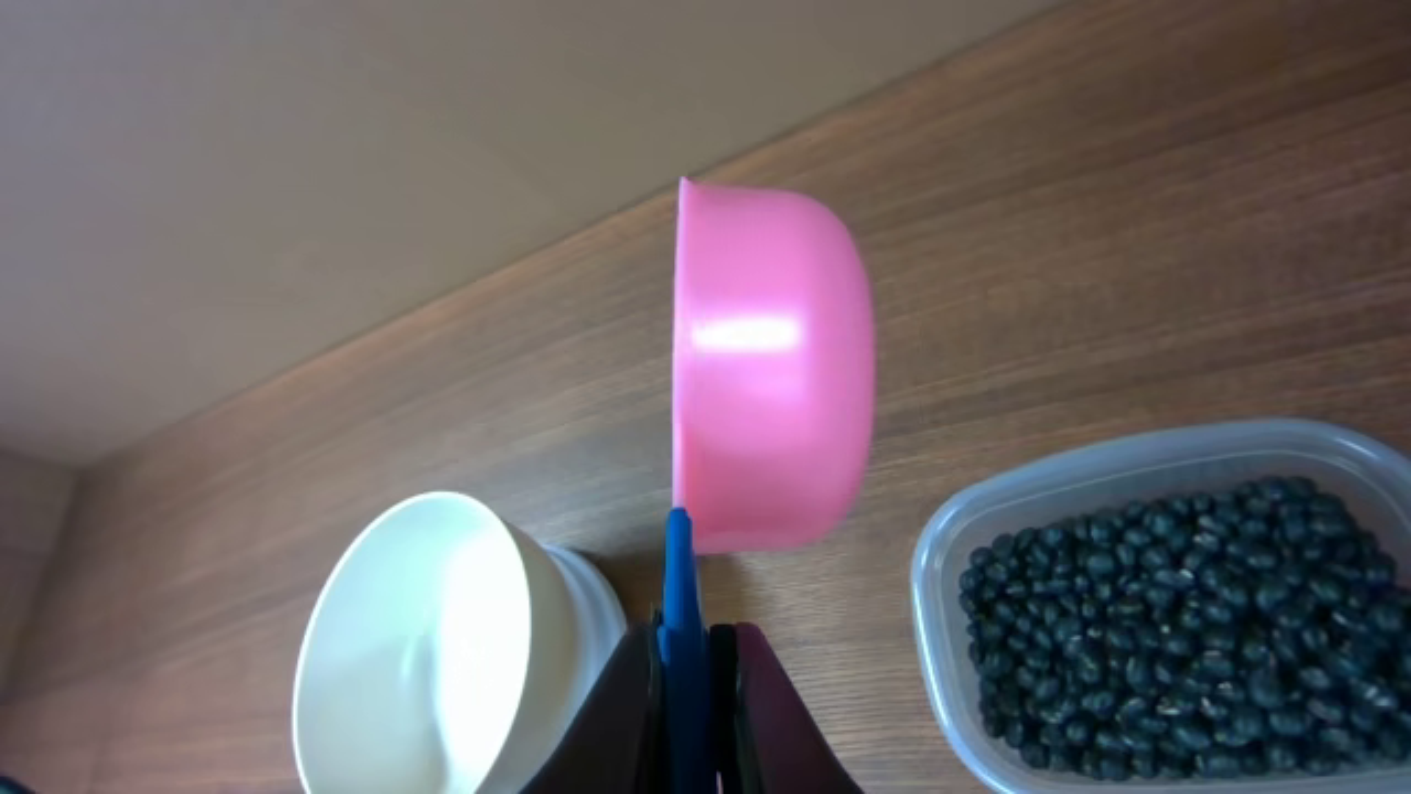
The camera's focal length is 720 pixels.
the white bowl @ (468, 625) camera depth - 423 mm.
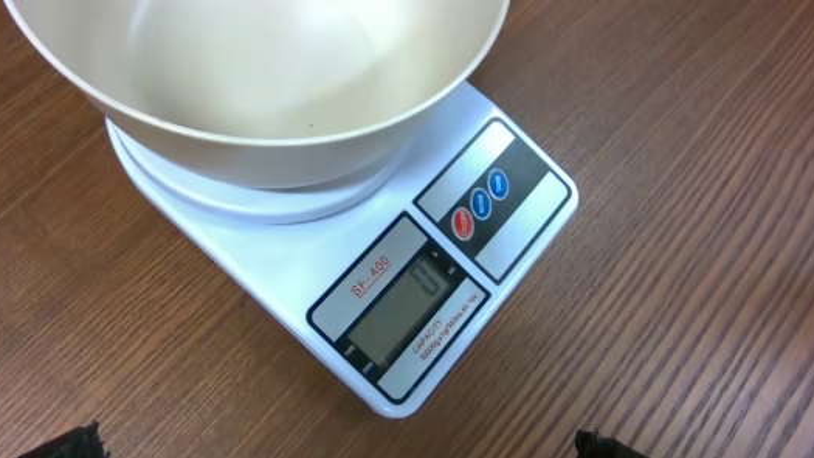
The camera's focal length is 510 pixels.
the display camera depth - 223 mm.
